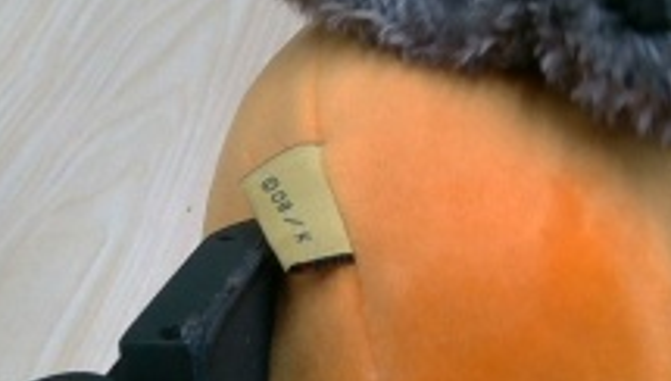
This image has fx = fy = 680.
From where the picture was taken, pixel (101, 201) is about two hundred forty-seven millimetres away.
From the small yellow label located at (298, 207) to the orange plush toy located at (500, 360) it is thirty-one millimetres.
The depth of the small yellow label located at (298, 207) is eighty-five millimetres.
As far as I can tell, the orange plush toy located at (500, 360) is seventy-four millimetres from the camera.
Along the camera's viewing axis, pixel (488, 176) is eighty millimetres out.
Looking at pixel (335, 373) and pixel (154, 48), what sits nearer the lens is pixel (335, 373).
As the crow flies, pixel (154, 48) to pixel (607, 42) is two hundred forty-two millimetres.
A string stretched from pixel (572, 295) to pixel (488, 176) would measure seventeen millimetres.
